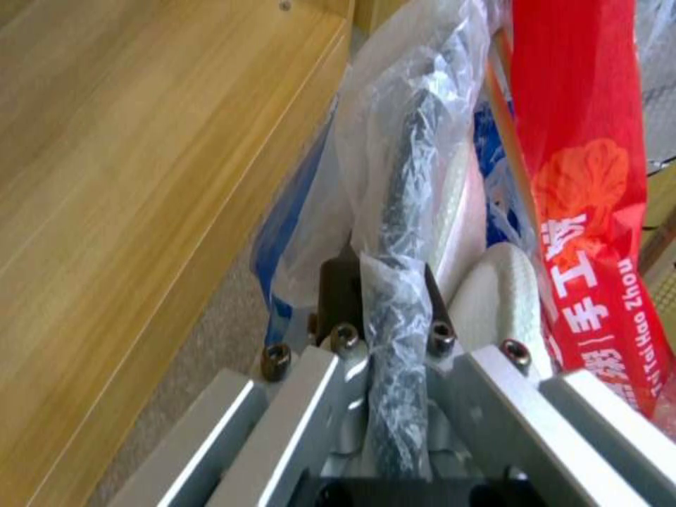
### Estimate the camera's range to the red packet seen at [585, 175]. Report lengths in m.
0.129

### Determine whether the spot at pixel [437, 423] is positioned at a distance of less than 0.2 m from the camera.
Yes

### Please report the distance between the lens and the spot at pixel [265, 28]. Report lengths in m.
0.409

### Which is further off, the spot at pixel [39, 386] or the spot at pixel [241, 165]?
spot at pixel [241, 165]

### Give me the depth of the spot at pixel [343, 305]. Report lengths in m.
0.112

